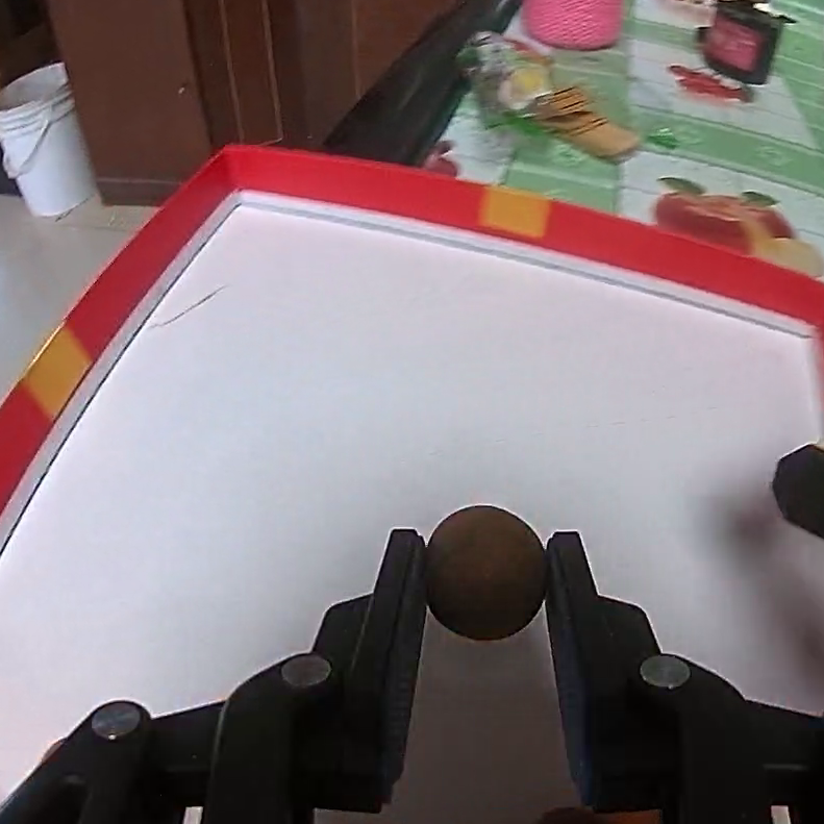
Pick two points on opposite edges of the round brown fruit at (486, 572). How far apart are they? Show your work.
Real span ≈ 2.5 cm
Edges: (486, 505), (486, 642)
Span in the image = 642 - 505 = 137 px
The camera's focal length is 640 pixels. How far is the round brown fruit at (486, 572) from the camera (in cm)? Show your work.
Depth = focal length × real span / span in the image = 640 × 2.5 / 137 = 11.7 cm
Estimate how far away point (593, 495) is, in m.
0.188
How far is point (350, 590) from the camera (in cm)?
16.1
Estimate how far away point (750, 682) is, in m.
0.154
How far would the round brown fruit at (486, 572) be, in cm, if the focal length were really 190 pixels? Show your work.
Depth = focal length × real span / span in the image = 190 × 2.5 / 137 = 3.5 cm
